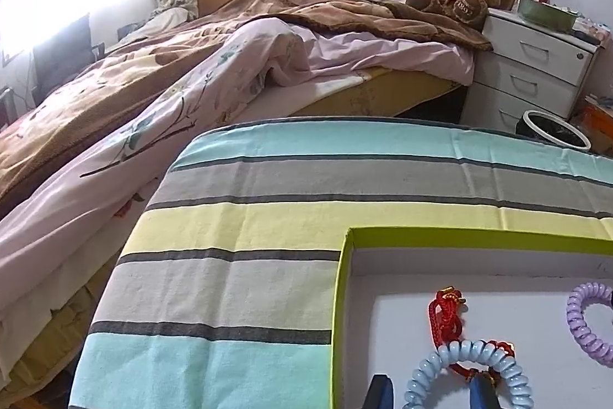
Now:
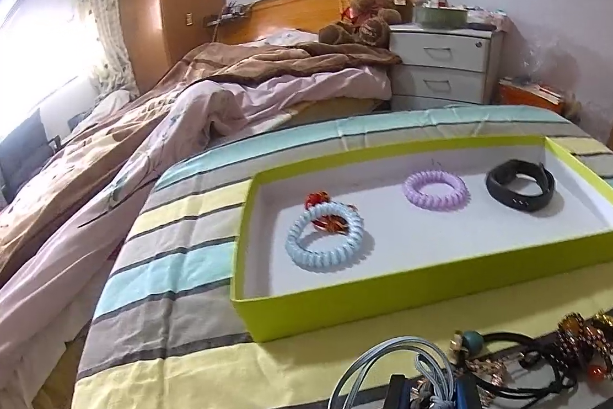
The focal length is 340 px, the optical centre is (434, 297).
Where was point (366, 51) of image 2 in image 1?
[456, 27]
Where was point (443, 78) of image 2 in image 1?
[532, 79]
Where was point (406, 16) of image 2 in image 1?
[506, 2]
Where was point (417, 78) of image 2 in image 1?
[504, 71]
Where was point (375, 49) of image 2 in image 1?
[466, 28]
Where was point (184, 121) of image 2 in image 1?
[237, 61]
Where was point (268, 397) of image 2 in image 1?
out of view
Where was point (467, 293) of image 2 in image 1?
out of view
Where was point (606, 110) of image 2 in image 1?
out of view
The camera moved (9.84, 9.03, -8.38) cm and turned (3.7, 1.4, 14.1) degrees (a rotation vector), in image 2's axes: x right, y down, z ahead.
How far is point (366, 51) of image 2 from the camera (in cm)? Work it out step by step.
Match in image 1: (456, 27)
Lens distortion: too large to triangulate
Estimated depth: about 107.2 cm
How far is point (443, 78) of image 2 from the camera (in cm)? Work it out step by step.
Match in image 1: (532, 79)
Lens distortion: too large to triangulate
Estimated depth: about 111.4 cm
